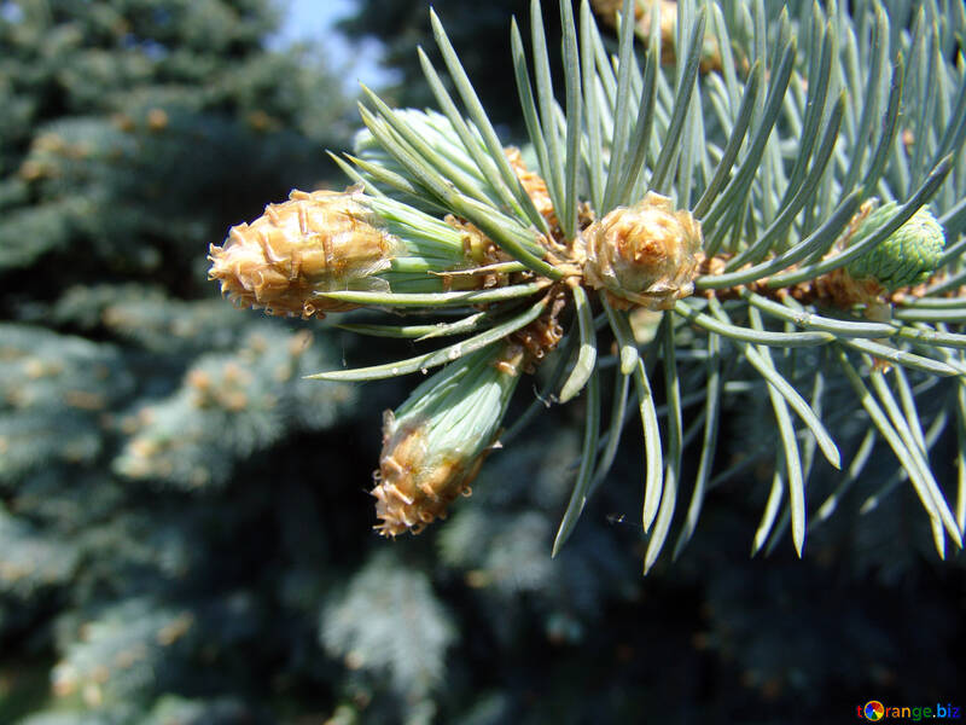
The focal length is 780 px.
Operator: Could you tell me how far apart the papery bud husk at 303,254 and the spot at 624,167 really are?
Robot: 2.9 cm
Operator: Camera distance of the papery bud husk at 303,254?
Robot: 6.2 cm
Operator: how far is it the spot at 460,249 to the spot at 350,244
Robot: 1.2 cm
Operator: Quick one: depth of the spot at 358,239?
Robot: 6.4 cm
Operator: Has the spot at 350,244 got more than 10 cm of space between it and the camera? Return a boolean.
Robot: False
Operator: How far off is the spot at 460,249 from whoever took this picture?
Robot: 7.2 cm
